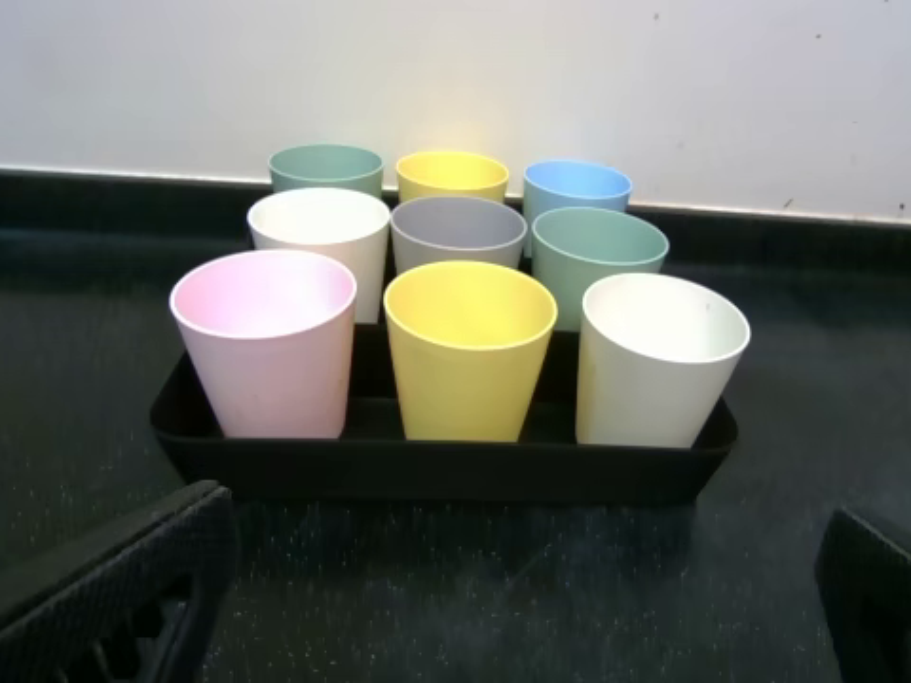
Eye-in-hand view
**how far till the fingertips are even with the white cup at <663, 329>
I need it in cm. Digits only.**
21.2

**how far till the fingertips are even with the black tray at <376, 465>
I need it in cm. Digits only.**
14.0

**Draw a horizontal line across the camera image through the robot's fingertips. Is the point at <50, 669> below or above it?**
below

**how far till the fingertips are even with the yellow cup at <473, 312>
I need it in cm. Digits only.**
20.4

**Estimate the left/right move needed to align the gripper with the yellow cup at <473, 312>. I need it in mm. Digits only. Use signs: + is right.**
-24

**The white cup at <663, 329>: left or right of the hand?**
right

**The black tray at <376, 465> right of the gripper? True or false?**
false

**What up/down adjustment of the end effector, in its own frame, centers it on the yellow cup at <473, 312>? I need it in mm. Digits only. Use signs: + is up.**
-47

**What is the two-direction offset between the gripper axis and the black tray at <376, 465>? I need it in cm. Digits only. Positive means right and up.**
-6.1, -9.2

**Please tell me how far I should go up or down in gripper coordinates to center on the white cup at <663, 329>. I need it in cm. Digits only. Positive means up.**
-5.7

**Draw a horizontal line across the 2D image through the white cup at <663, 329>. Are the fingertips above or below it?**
below

